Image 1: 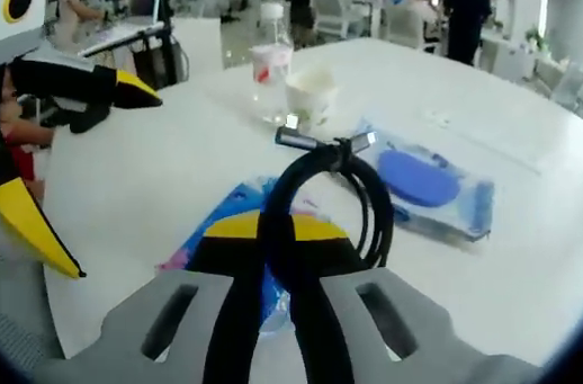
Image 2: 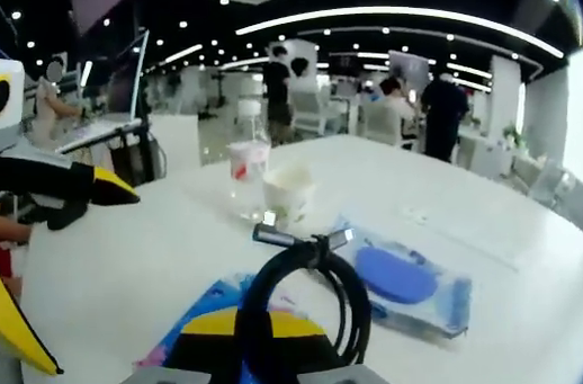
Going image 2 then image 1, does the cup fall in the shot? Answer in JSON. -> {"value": "no"}
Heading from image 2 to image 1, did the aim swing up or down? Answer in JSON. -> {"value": "down"}
